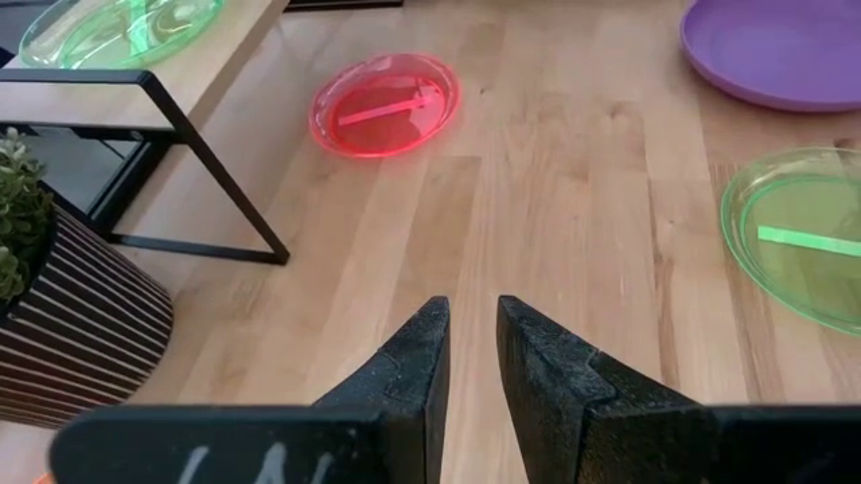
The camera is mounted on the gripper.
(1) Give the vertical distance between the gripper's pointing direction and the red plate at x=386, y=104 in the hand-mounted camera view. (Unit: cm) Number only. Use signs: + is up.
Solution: 4.0
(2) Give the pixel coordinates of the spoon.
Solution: no spoon visible
